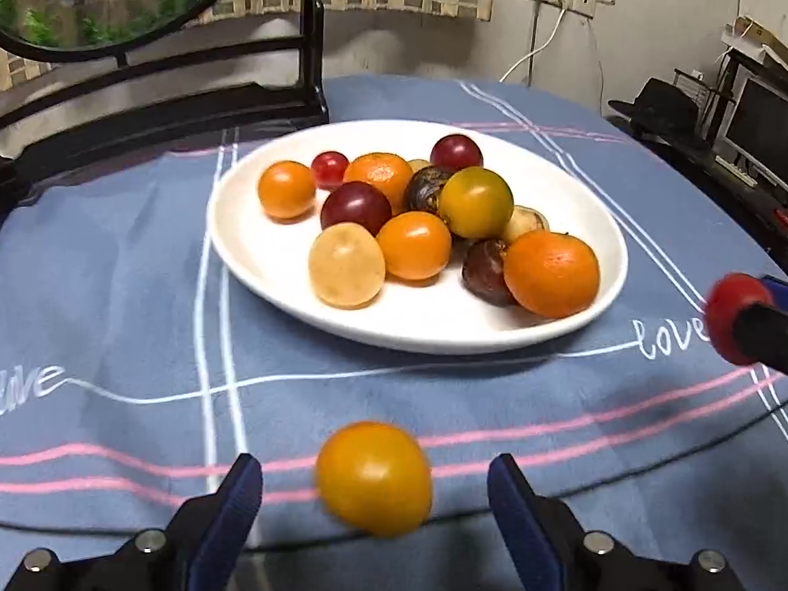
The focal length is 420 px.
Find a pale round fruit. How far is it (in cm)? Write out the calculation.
Location: (345, 256)
Edge pixels: (339, 223), (353, 308)
Size in the image = sqrt((353 - 339)^2 + (308 - 223)^2) = 86 px
Actual size ≈ 4.0 cm
Distance = focal length * actual size / size in the image = 420 * 4.0 / 86 = 19.5 cm
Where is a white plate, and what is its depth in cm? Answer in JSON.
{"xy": [439, 317], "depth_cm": 20.3}
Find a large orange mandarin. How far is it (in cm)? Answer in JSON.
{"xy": [552, 271], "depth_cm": 16.0}
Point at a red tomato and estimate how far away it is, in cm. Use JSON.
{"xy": [729, 304], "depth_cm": 9.7}
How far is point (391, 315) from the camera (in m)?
0.202
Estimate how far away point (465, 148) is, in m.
0.271
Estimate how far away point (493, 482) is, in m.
0.111
